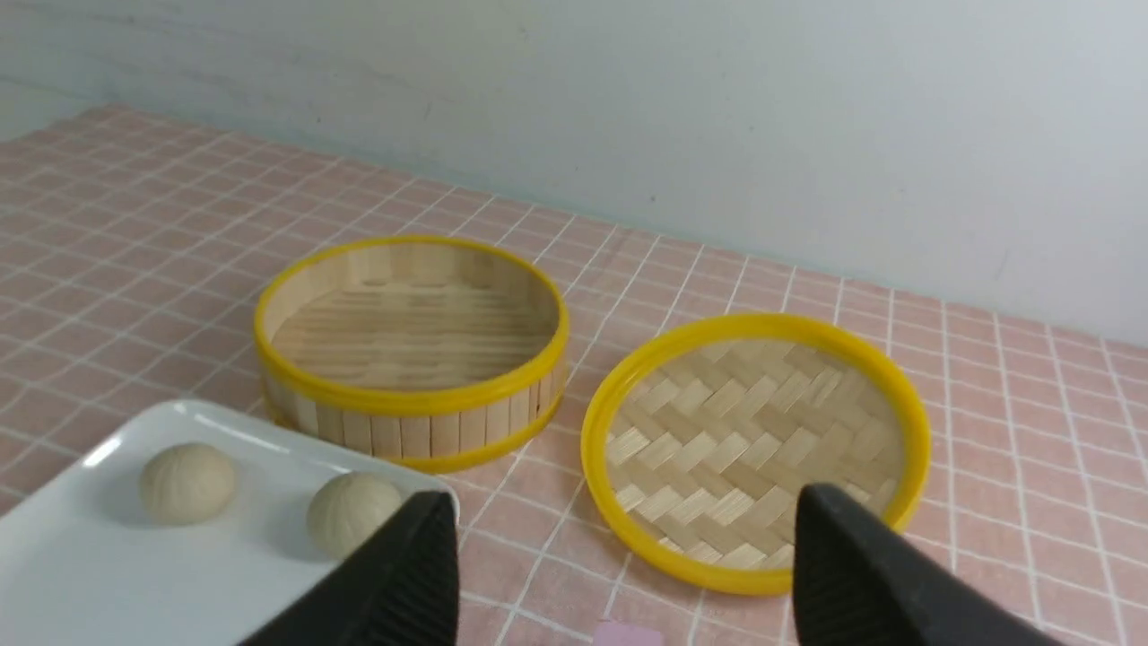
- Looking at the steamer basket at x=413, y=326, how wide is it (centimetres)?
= 20.7
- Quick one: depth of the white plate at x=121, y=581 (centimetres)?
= 44.8
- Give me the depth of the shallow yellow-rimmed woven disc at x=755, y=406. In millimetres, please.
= 582
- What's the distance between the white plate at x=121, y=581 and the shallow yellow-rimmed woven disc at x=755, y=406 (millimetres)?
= 407
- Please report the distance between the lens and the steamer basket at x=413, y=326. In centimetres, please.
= 64.9
